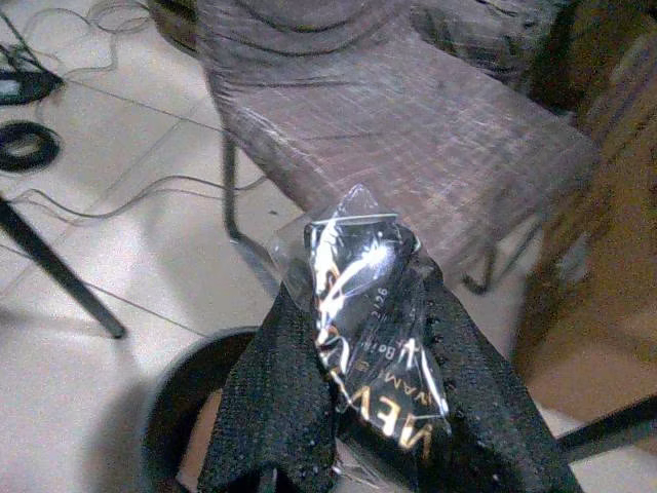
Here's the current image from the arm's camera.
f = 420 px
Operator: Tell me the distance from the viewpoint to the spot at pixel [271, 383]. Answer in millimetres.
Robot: 60 millimetres.
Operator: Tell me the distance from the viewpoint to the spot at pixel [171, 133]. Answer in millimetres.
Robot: 1099 millimetres.
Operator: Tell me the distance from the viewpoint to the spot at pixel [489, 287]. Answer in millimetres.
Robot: 882 millimetres.
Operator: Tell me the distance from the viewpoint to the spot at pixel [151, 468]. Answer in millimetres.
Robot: 454 millimetres.
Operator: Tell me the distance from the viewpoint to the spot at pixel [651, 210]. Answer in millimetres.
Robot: 536 millimetres.
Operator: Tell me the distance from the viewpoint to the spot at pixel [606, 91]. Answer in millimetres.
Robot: 931 millimetres.
